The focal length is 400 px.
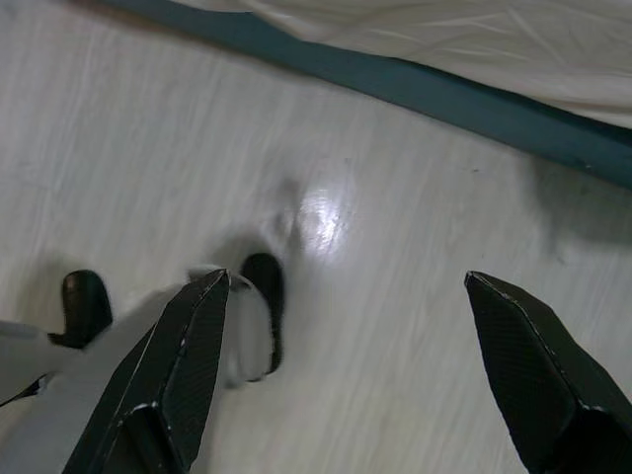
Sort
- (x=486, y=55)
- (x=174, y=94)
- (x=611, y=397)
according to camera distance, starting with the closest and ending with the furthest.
(x=611, y=397), (x=486, y=55), (x=174, y=94)

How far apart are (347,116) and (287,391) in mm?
437

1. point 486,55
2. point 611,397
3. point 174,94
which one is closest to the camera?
point 611,397

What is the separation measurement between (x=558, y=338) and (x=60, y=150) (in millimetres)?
702

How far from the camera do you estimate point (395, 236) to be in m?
0.620

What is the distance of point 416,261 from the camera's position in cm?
62.7

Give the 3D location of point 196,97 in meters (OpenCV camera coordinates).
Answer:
(-0.181, -0.202, 0.604)

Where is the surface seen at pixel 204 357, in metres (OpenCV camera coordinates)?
(-0.025, 0.028, 0.089)

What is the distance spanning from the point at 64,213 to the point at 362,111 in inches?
19.00

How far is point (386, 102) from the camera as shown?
606mm

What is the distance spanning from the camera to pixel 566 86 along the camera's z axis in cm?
32.0

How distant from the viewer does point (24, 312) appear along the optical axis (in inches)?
23.99

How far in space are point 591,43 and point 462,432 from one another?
594mm

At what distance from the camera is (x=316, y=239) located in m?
0.619

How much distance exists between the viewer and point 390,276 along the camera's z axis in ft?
2.057

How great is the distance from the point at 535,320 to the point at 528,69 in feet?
0.983

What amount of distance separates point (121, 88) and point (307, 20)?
370 mm

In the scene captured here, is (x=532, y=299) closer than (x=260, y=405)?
Yes

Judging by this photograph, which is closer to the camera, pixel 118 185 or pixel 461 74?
pixel 461 74

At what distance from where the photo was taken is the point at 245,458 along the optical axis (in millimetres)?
629

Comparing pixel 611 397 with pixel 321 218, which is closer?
pixel 611 397

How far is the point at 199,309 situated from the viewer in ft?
0.293

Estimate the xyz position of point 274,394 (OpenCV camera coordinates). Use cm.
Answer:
(-6.5, 25.7, 62.7)
